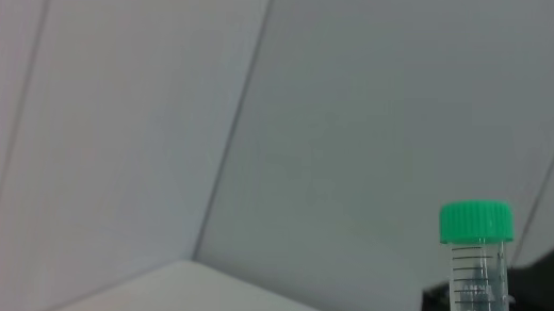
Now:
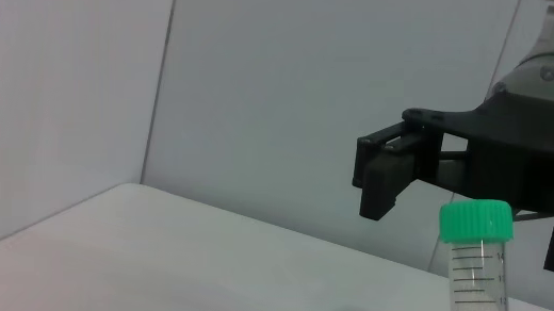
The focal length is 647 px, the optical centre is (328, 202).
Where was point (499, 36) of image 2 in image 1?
[552, 157]
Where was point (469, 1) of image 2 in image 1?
[524, 122]
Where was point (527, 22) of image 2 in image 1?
out of view
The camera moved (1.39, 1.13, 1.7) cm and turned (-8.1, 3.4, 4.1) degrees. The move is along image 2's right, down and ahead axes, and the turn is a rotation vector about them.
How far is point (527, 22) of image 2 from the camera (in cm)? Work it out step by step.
Match in image 1: out of view, so can't triangulate
Estimated depth ≈ 72.9 cm
